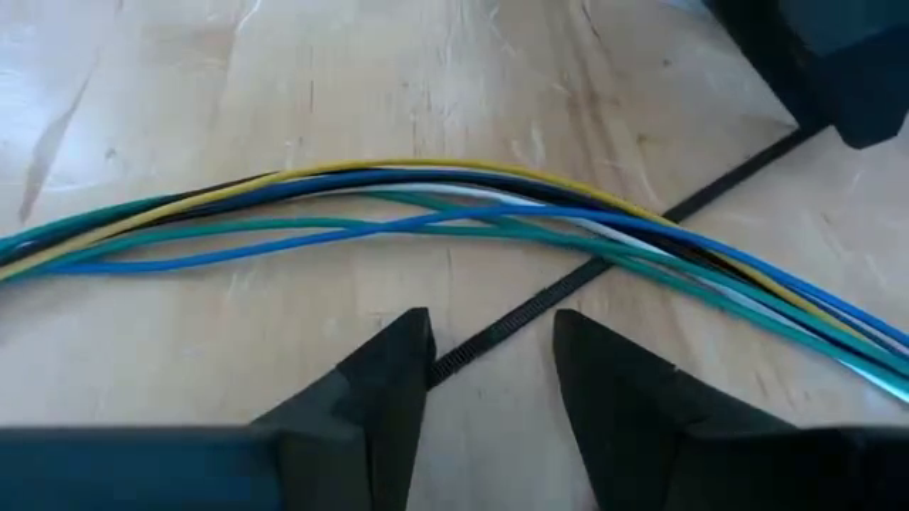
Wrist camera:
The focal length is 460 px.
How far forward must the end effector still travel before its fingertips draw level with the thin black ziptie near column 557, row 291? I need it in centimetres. Approximately 1.0 cm.
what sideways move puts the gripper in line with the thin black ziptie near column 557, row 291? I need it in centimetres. Right: 1.6 cm.
